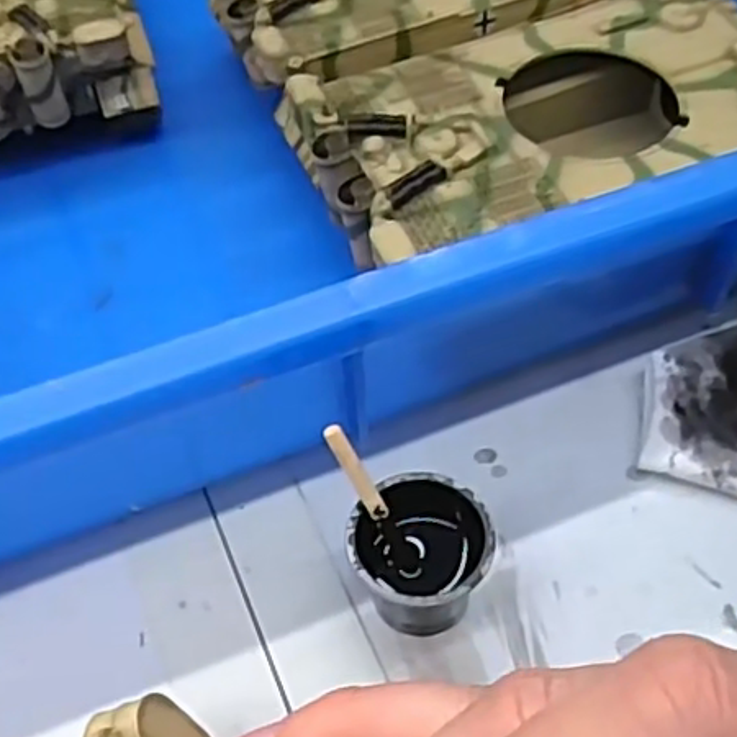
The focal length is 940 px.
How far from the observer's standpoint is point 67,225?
364mm

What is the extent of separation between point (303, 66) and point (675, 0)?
131mm

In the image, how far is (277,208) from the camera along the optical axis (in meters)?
0.361

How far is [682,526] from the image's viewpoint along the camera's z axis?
273 mm

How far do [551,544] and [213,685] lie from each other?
105 mm

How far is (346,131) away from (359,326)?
8.8 cm

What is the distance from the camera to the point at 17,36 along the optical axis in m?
0.339

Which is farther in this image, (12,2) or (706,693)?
(12,2)

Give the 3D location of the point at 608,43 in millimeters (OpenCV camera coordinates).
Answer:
(81, -109, 323)

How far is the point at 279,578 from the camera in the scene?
10.67 inches

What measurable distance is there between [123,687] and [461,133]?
0.632ft

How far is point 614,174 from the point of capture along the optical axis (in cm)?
28.5

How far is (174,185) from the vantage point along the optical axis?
37.4cm

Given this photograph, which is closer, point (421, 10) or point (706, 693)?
point (706, 693)

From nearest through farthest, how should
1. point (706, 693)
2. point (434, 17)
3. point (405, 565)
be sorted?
1. point (706, 693)
2. point (405, 565)
3. point (434, 17)

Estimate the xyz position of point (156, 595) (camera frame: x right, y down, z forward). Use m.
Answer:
(-0.062, 0.066, 0.269)

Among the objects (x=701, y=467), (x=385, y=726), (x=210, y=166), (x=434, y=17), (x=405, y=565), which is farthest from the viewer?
(x=210, y=166)

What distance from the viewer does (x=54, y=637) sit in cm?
26.2

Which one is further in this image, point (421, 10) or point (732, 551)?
point (421, 10)

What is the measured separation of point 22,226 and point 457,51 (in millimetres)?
175

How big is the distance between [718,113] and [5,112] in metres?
0.249

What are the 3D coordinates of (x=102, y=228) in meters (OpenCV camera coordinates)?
(-0.101, -0.053, 0.361)

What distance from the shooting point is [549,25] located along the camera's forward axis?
1.086 feet
